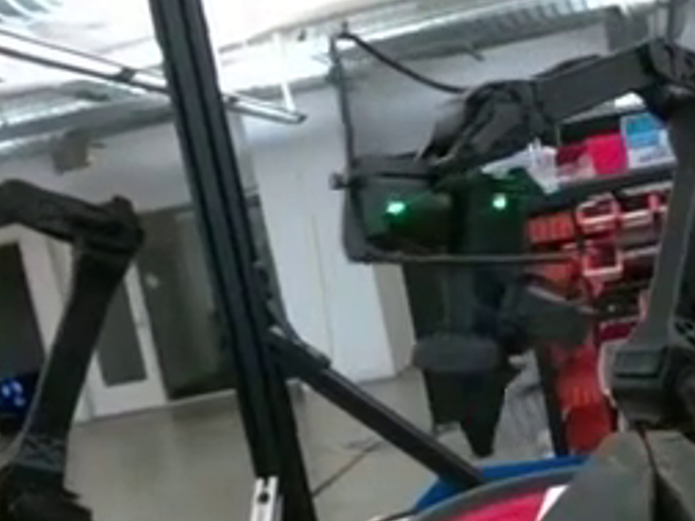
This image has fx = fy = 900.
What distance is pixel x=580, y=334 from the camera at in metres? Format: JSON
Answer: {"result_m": 0.66}
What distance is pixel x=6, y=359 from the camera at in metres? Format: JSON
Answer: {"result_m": 5.80}
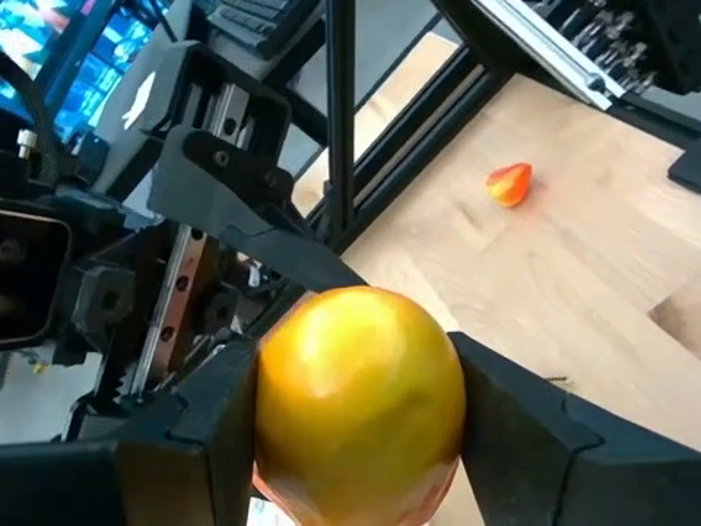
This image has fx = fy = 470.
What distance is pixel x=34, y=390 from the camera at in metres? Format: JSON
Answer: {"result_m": 4.01}
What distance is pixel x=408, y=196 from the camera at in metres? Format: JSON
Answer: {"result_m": 0.49}
